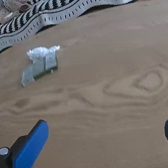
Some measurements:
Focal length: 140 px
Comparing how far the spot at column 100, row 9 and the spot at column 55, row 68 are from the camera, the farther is the spot at column 100, row 9.
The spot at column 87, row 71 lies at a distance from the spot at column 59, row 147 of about 0.158 m.
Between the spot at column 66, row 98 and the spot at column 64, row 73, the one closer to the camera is the spot at column 66, row 98.
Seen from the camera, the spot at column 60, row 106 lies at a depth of 0.258 m.
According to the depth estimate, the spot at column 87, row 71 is 0.291 m from the camera.
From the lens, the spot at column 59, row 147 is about 0.203 m away.
